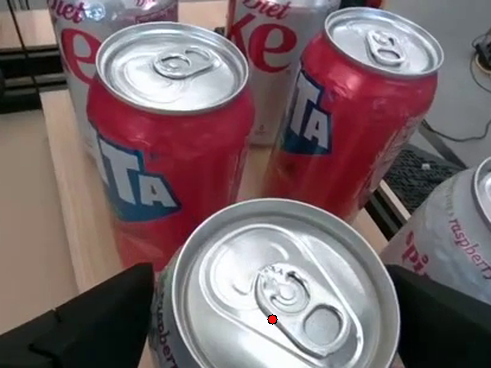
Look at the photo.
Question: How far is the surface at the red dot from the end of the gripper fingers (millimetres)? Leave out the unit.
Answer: 25

